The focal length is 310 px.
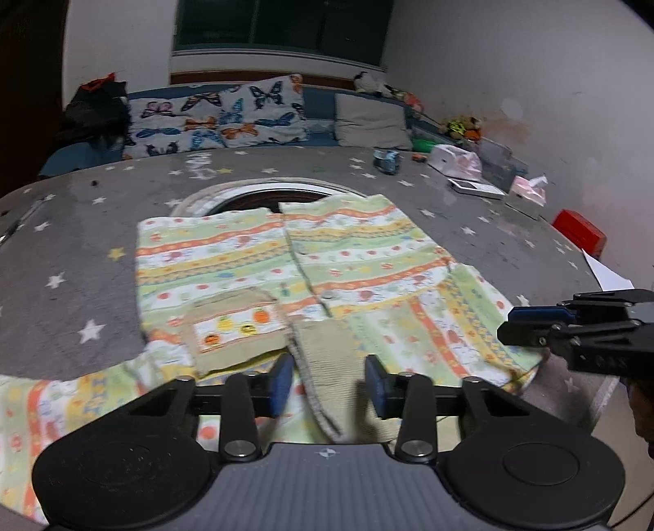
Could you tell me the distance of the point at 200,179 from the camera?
42.4 cm

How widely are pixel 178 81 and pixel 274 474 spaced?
2417 mm

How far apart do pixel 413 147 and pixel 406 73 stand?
1.097m

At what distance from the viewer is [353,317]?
23.5cm

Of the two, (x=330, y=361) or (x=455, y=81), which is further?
(x=455, y=81)

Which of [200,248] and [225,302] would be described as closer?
[225,302]

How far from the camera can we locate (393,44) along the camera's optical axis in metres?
2.369

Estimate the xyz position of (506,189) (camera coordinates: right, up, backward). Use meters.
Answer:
(1.169, 0.650, -1.693)

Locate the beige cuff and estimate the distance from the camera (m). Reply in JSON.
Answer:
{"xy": [327, 359], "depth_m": 0.191}

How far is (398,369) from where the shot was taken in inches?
8.08

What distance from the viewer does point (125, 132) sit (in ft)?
4.319

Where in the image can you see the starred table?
[61,245]

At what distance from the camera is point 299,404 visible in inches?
6.77

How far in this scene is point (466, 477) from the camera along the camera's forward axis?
0.047 m

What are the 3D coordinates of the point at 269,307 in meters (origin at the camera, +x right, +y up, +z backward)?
(-0.048, -0.016, -0.240)

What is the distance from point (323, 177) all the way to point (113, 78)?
6.201 feet

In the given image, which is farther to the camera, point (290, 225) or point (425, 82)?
point (425, 82)

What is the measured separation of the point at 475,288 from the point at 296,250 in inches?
7.37

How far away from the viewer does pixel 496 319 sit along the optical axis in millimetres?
257
